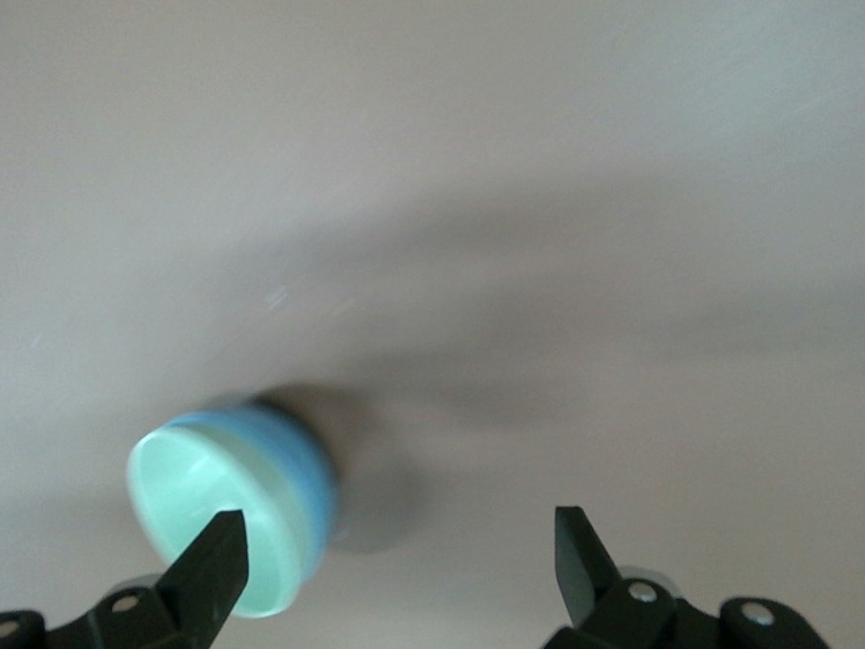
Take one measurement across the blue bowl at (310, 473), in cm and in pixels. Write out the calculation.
Real span ≈ 12.6 cm
Edges: (154, 430), (321, 560)
Span in the image = sqrt((321 - 154)^2 + (560 - 430)^2) = 212 px
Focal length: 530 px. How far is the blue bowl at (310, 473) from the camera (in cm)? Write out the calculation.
Depth = focal length * real span / span in the image = 530 * 12.6 / 212 = 31.5 cm
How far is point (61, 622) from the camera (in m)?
0.53
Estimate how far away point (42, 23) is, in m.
0.32
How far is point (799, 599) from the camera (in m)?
0.28
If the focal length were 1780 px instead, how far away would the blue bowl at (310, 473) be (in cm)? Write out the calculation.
Depth = focal length * real span / span in the image = 1780 * 12.6 / 212 = 105.8 cm
